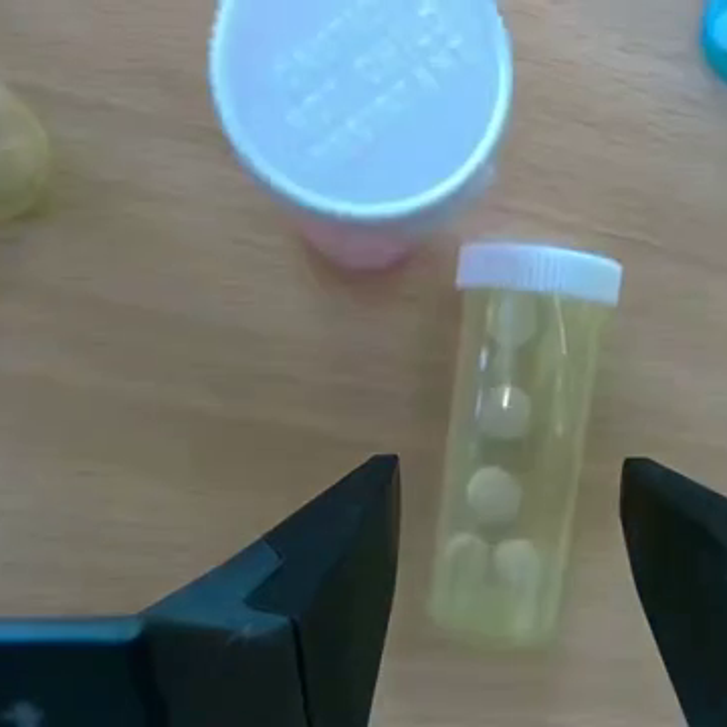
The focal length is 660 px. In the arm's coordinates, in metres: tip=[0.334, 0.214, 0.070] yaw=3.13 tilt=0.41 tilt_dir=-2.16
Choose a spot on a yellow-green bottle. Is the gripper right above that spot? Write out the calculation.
Yellow-green bottle: pixel (513, 455)
Where the gripper would land: (506, 480)
Error right in the picture ≈ 0.001 m
Error up in the picture ≈ 0.004 m
Picture right, in the arm's axes = (cos(yaw), sin(yaw)) = (cos(3.13), sin(3.13)) = (-1.000, 0.012)
Picture up, in the arm's axes = (-sin(yaw), cos(yaw)) = (-0.012, -1.000)
Move = error right · picture right + error up · picture up = 0.001 · (-1.000, 0.012) + 0.004 · (-0.012, -1.000) = (-0.001, -0.004) m
Target = tip + move = (0.334, 0.214) + (-0.001, -0.004) = (0.333, 0.210) m
Length of the move = √((-0.001)² + (-0.004)²) = 0.004 m
Lined up (within 0.02 m)? 0.004 < 0.02, so yes
